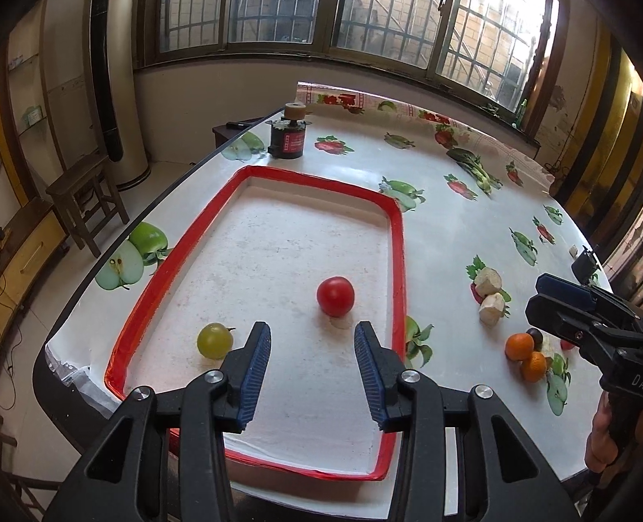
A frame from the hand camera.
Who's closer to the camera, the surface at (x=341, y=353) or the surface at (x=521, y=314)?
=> the surface at (x=341, y=353)
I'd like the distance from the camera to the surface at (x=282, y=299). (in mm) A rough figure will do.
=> 220 millimetres
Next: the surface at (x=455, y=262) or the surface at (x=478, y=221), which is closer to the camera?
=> the surface at (x=455, y=262)
